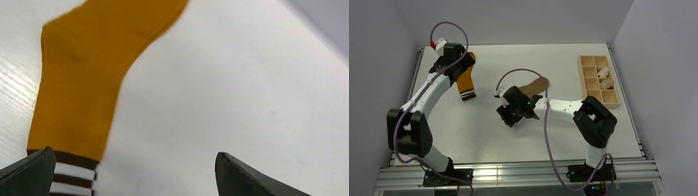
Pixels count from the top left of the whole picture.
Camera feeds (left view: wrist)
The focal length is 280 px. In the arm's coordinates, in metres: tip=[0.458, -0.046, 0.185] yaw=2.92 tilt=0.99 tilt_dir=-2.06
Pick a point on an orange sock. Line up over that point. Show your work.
Orange sock: pixel (96, 71)
Where the gripper would land: (82, 147)
Offset right in the picture ≈ 0.011 m
Offset up in the picture ≈ 0.083 m
Picture right, in the arm's axes = (cos(yaw), sin(yaw)) = (cos(2.92), sin(2.92)) = (-0.976, 0.220)
Picture up, in the arm's axes = (-sin(yaw), cos(yaw)) = (-0.220, -0.976)
Move = offset right * picture right + offset up * picture up = 0.011 * (-0.976, 0.220) + 0.083 * (-0.220, -0.976) = (-0.029, -0.079) m
Target = tip + move = (0.458, -0.046) + (-0.029, -0.079) = (0.429, -0.125) m
Distance to move = sqrt((-0.029)^2 + (-0.079)^2) = 0.084 m
Already lined up (within 0.02 m)? 0.084 >= 0.02, so no
